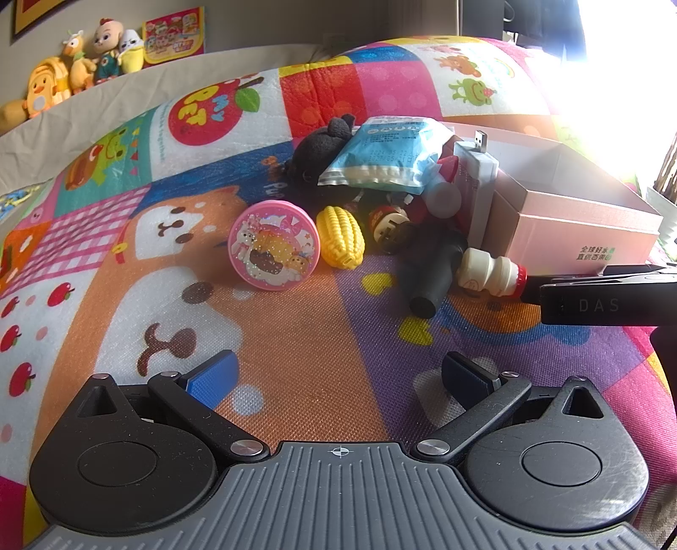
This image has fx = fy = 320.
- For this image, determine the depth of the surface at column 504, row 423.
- 0.075 m
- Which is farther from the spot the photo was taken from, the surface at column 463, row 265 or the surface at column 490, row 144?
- the surface at column 490, row 144
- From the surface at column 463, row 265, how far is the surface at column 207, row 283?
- 0.167 m
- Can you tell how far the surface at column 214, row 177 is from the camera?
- 0.349 m
